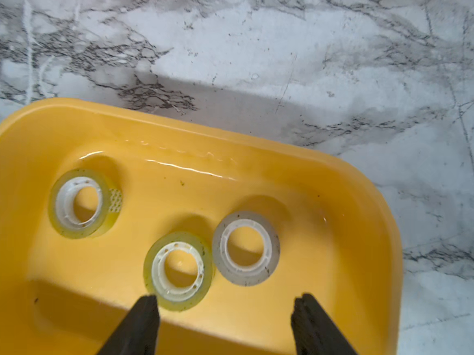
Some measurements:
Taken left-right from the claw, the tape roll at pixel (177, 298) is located 3.5 cm left.
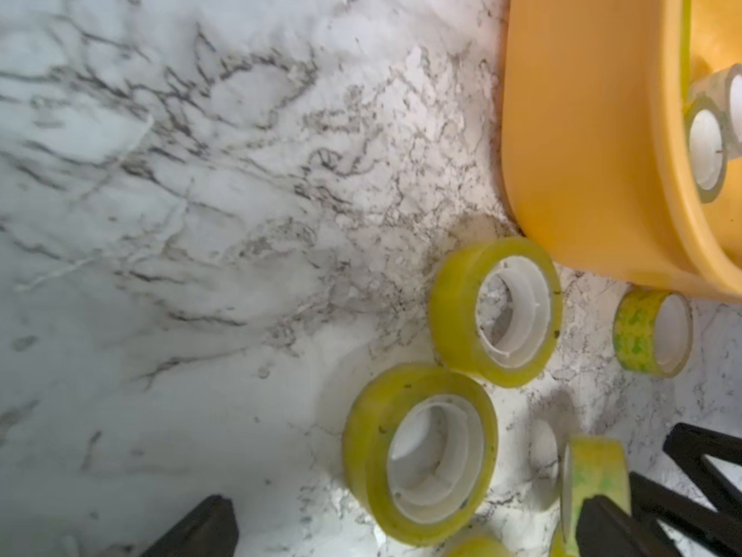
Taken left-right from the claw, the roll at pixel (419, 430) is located 0.7 cm right.
